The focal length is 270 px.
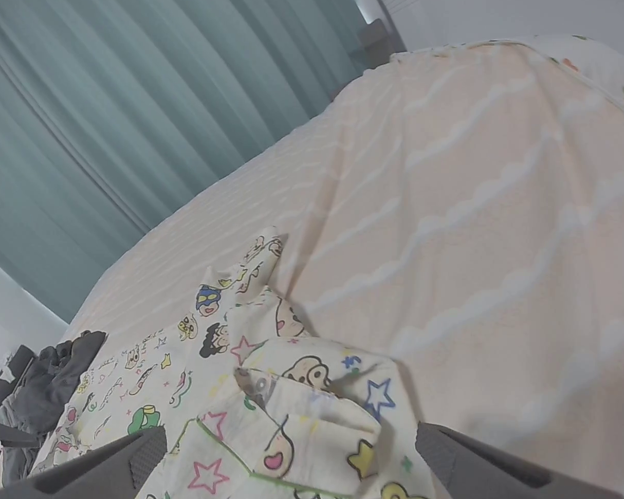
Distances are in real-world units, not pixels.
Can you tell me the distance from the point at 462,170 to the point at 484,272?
0.104m

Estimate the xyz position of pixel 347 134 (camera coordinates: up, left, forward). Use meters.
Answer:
(0.212, -0.067, 0.485)

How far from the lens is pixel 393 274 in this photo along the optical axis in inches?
8.57

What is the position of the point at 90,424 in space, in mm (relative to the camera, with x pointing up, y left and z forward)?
(-262, 347, 273)

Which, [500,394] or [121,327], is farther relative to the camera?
[121,327]

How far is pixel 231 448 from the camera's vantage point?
14.4 cm

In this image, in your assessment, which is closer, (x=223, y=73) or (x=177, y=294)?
(x=177, y=294)

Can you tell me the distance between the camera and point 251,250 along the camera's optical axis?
1.221 feet

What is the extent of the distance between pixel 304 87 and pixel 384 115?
1231 mm

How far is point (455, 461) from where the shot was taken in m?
0.059

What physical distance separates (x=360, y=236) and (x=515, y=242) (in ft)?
0.504

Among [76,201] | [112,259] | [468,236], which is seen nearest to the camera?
[468,236]

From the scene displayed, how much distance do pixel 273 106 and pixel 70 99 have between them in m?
1.214

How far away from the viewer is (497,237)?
17.3 centimetres

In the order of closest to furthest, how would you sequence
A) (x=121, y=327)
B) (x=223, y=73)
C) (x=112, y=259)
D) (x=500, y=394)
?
(x=500, y=394) → (x=121, y=327) → (x=223, y=73) → (x=112, y=259)

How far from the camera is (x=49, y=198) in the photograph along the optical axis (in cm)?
136.6

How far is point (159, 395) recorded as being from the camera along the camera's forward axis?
25.1 centimetres

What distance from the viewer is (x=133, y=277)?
31.34 inches

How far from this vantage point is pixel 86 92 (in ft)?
3.671

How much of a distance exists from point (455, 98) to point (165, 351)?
1.538 feet

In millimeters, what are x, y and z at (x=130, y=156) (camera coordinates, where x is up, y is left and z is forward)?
(604, 1072, 1383)

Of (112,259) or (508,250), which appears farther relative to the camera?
(112,259)

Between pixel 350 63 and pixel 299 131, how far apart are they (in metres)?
0.724
